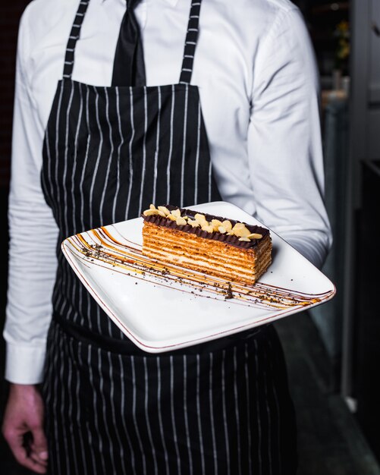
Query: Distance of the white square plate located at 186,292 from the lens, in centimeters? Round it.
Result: 117 centimeters
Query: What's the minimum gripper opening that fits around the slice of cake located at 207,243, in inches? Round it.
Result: 3 inches
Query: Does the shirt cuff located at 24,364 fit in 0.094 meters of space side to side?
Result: Yes
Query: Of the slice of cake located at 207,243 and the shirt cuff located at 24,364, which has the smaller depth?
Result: The slice of cake
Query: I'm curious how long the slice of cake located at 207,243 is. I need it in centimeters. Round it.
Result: 17 centimeters
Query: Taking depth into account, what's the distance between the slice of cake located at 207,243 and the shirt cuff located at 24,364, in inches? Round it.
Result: 18 inches
